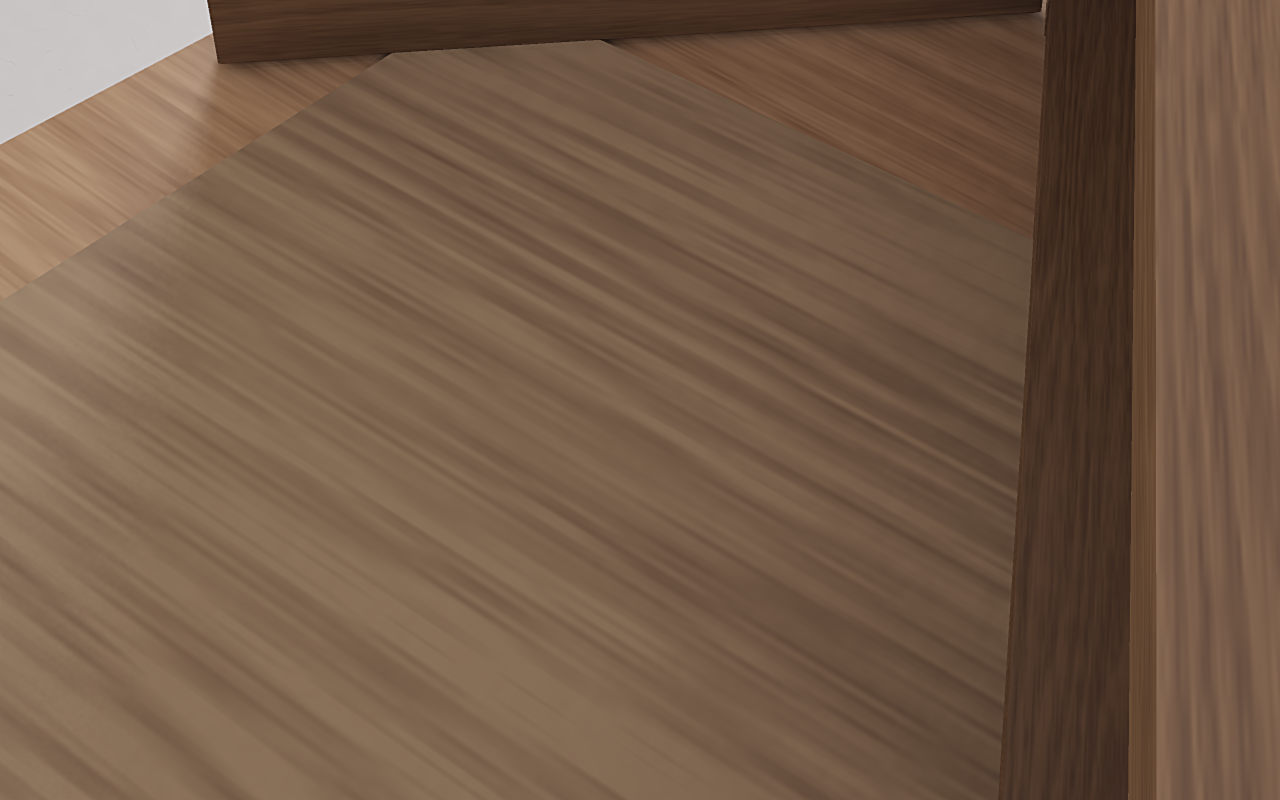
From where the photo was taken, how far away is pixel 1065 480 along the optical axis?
47.9 centimetres

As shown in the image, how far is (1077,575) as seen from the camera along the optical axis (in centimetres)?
45.8

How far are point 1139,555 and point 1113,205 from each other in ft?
1.150

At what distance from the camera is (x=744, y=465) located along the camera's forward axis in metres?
0.505

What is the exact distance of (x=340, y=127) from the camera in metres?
0.604

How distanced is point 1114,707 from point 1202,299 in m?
0.223

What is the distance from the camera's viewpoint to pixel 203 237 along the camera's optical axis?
569 millimetres

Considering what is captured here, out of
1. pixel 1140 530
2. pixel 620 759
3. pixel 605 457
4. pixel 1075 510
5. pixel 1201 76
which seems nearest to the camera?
pixel 1140 530

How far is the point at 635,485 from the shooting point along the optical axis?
50.1 centimetres

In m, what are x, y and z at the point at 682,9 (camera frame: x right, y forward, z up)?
(0.012, 0.629, 0.114)

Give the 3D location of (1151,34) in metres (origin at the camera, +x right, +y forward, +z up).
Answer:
(0.063, 0.265, 0.045)

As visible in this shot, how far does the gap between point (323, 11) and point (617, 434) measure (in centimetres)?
18.1

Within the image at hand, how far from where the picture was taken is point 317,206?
1.897 ft

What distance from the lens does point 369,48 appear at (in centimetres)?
62.8

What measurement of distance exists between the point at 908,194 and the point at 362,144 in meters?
0.151

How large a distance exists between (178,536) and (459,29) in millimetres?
201

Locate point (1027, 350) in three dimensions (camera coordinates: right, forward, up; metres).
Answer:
(0.094, 0.526, 0.012)

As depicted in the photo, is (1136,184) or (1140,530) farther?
(1136,184)

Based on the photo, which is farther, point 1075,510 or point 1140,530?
point 1075,510

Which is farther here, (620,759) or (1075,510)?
(1075,510)

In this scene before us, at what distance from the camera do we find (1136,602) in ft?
0.693

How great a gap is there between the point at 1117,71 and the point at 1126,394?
0.131 m

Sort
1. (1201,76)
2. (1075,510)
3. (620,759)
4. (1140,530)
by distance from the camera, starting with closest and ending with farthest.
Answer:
(1140,530)
(1201,76)
(620,759)
(1075,510)
